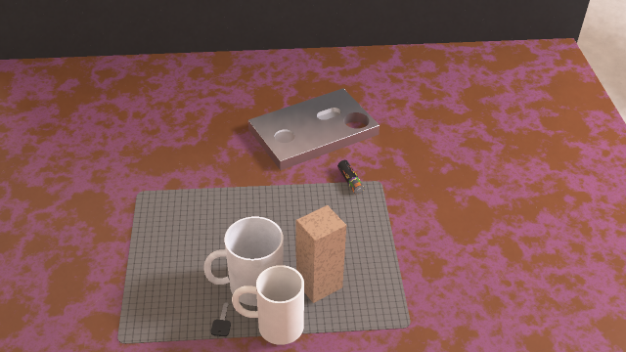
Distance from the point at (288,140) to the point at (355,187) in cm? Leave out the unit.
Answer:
17.2
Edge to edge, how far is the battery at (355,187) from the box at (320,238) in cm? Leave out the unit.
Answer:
17.1
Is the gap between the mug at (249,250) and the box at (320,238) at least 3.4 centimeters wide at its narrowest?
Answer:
No
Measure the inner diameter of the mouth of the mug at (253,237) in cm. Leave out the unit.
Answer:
8.0
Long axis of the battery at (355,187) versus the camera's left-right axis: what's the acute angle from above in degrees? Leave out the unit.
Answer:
68
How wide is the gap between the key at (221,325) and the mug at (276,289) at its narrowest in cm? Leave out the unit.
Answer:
2.7
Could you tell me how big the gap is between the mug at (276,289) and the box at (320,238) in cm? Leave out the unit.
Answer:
2.9
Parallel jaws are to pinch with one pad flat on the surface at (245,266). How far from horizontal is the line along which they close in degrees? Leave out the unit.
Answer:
1
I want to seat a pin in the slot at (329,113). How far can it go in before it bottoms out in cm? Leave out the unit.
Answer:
1.0
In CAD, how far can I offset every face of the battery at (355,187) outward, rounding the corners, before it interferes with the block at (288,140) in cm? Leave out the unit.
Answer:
4.9
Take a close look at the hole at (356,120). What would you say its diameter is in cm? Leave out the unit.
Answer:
4.8
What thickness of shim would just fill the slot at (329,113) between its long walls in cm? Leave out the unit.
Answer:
2.6
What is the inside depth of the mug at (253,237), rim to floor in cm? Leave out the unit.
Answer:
10.1
